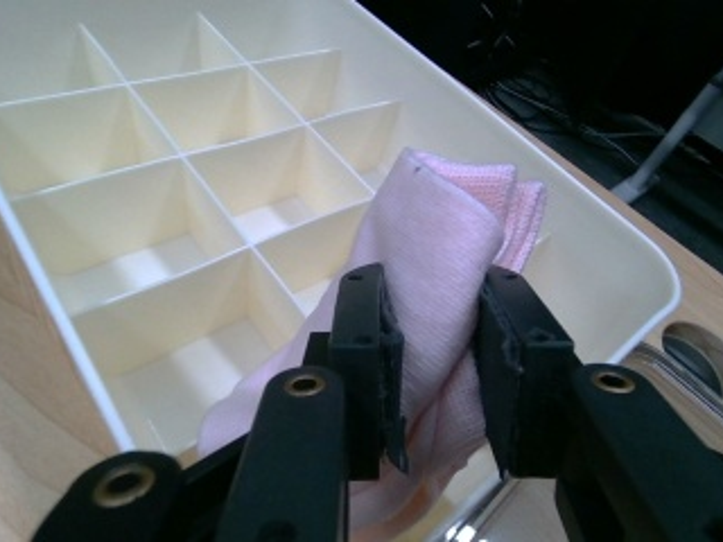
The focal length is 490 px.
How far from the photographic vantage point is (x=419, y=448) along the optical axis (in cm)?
9.4

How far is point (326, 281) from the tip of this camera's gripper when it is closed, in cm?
13.6

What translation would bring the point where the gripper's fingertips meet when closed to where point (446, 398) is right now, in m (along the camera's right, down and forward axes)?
(0.002, 0.018, -0.019)

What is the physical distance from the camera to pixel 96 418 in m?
0.188

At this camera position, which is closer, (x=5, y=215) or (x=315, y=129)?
(x=5, y=215)

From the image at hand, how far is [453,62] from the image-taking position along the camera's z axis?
1.611m

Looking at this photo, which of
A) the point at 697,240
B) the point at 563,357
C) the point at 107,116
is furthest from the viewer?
the point at 697,240

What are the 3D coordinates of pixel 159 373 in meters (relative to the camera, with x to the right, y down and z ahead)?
(-0.080, 0.041, 0.200)

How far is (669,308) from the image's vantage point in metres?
0.173

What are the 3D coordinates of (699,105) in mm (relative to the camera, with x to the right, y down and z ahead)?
(899, -442, 1253)

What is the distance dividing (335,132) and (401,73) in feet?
0.168

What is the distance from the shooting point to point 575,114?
5.549 ft

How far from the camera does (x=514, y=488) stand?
7.81 inches

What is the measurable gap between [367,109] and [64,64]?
16.2 centimetres

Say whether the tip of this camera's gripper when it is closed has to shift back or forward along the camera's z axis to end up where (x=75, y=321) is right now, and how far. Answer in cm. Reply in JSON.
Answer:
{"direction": "forward", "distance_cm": 4.8}

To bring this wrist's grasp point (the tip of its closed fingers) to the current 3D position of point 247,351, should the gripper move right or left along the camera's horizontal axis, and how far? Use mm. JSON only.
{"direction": "left", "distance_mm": 63}

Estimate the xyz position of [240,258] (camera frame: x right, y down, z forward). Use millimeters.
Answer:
(-45, -5, 188)

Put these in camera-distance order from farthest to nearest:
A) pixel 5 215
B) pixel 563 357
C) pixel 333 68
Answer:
pixel 333 68 > pixel 5 215 > pixel 563 357

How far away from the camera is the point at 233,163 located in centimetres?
23.1

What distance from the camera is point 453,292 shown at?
8.9 centimetres

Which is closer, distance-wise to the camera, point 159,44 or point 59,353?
point 59,353

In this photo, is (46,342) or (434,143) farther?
(434,143)

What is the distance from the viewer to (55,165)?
24.2 cm

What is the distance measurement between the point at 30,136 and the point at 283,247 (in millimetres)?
129

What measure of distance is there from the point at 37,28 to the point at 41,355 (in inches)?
6.46

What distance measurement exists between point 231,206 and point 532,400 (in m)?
0.210

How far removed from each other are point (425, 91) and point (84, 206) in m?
0.171
